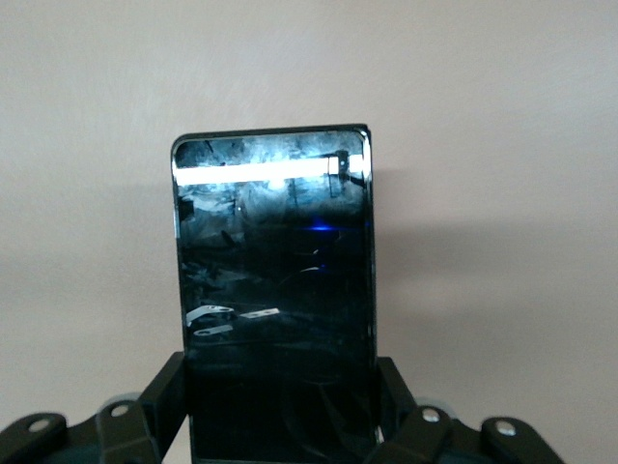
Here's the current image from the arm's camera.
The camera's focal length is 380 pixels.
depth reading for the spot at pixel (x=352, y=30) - 0.208 m.
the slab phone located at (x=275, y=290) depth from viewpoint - 0.138 m.
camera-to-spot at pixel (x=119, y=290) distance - 0.229 m.
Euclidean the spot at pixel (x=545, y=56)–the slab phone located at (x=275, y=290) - 0.203 m.
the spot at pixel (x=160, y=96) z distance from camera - 0.213 m.
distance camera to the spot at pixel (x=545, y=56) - 0.210 m.
